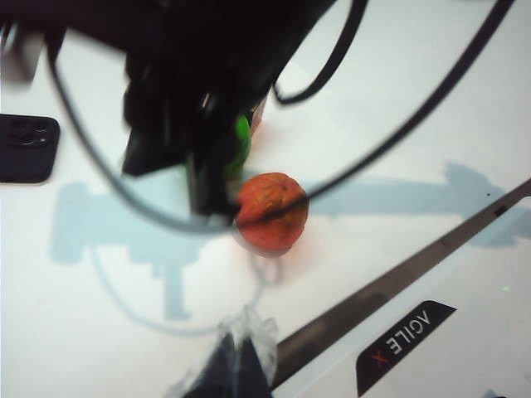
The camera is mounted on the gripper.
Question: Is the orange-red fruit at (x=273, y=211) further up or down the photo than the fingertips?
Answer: up

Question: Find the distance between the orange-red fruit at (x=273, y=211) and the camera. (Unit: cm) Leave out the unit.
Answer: 33.2

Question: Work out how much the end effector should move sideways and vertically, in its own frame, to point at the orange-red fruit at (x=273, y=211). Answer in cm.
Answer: right 0.8 / down 9.1

